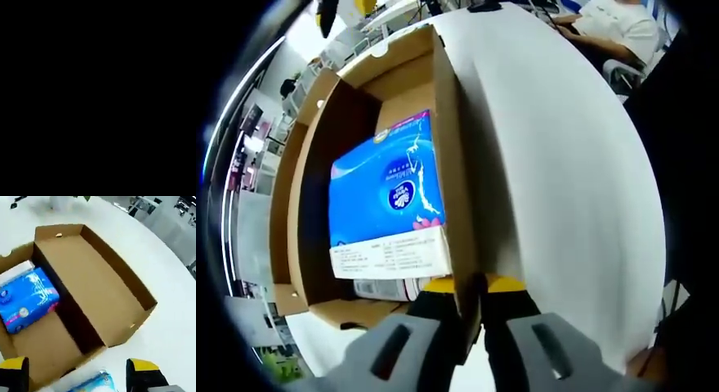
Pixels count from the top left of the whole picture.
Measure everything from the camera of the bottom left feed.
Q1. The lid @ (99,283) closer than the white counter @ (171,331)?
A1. yes

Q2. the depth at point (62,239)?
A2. Around 31.1 centimeters.

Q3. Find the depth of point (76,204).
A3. Roughly 68.9 centimeters.

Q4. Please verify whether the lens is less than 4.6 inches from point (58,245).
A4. no

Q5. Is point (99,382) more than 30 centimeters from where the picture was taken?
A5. no

